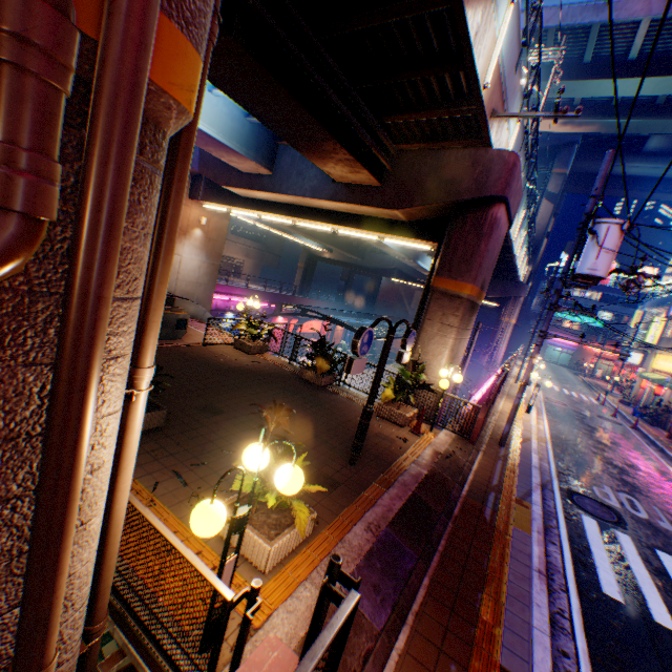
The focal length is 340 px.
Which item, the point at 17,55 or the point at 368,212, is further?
the point at 368,212

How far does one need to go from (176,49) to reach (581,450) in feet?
60.0

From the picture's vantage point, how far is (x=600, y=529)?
8.47 metres

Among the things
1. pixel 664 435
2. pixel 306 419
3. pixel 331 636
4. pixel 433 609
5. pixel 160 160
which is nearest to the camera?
pixel 331 636

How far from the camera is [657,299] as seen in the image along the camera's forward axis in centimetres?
4369

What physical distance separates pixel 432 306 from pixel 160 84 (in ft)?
36.9

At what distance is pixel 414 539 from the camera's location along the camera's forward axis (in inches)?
230

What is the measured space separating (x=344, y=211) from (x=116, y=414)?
1376 cm

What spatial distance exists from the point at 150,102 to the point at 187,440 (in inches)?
249

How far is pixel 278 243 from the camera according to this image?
63250 millimetres

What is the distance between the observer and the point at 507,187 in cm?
1062

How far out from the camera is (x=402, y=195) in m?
12.0

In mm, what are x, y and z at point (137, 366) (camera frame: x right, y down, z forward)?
(-1604, 250, 2709)

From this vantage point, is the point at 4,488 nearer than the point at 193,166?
Yes

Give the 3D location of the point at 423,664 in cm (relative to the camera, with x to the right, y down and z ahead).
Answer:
(103, 386, 396)

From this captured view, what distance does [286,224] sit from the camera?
32.7m

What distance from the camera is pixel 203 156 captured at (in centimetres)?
1727

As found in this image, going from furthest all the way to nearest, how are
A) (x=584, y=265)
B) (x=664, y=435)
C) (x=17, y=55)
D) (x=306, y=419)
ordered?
(x=664, y=435) → (x=584, y=265) → (x=306, y=419) → (x=17, y=55)

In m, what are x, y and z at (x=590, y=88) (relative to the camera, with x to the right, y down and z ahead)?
(19.42, -18.86, 25.62)

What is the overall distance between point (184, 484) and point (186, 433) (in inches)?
65.9

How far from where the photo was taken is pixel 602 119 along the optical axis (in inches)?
1136

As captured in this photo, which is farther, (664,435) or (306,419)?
(664,435)

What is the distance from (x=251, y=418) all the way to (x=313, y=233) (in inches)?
1225
